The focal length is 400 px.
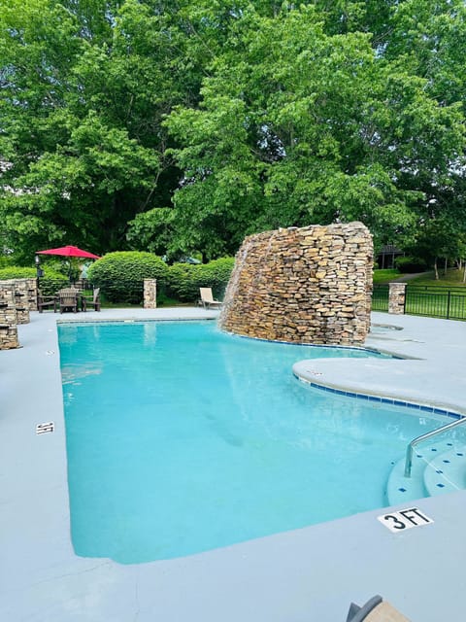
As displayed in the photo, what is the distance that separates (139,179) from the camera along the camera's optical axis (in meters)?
19.0

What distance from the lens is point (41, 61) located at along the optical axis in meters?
19.0

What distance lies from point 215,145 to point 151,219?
465 centimetres

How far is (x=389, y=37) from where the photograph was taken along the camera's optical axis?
62.6 ft

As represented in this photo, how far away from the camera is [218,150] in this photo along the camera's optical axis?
17016mm

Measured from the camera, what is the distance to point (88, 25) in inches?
813

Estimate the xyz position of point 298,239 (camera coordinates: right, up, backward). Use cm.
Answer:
(154, 168, -931)

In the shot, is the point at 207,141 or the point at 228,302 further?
the point at 207,141

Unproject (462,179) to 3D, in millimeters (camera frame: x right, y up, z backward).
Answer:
(11024, 6316, -19047)

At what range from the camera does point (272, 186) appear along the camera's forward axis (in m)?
15.9

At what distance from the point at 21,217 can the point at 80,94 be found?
6915mm

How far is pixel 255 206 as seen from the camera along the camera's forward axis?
1838 cm

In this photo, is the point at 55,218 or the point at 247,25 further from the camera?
the point at 55,218

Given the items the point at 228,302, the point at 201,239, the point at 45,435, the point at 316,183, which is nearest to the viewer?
the point at 45,435

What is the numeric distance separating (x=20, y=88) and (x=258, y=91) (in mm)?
11959

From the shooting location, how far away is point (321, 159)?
16766 mm

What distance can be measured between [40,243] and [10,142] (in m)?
4.74

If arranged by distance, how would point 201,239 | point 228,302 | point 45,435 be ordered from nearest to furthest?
point 45,435, point 228,302, point 201,239

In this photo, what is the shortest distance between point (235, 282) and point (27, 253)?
46.0 ft

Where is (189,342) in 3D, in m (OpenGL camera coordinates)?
(-1.06, -0.77, -9.73)

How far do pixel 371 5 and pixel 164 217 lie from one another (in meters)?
13.9

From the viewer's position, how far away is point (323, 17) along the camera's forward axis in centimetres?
1680

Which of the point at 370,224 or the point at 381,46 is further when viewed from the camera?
the point at 381,46
